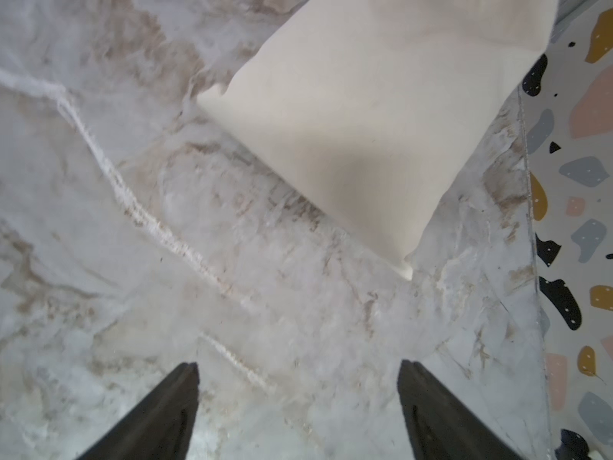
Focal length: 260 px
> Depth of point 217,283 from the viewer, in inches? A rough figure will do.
Estimated at 8 inches.
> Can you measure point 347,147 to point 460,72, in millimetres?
Roughly 68 millimetres in a straight line.
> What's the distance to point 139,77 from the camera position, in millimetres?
About 200 millimetres from the camera.
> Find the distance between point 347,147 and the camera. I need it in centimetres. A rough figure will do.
Roughly 15 centimetres from the viewpoint.
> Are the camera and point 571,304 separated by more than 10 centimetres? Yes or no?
yes
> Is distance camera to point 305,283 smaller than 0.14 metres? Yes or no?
no
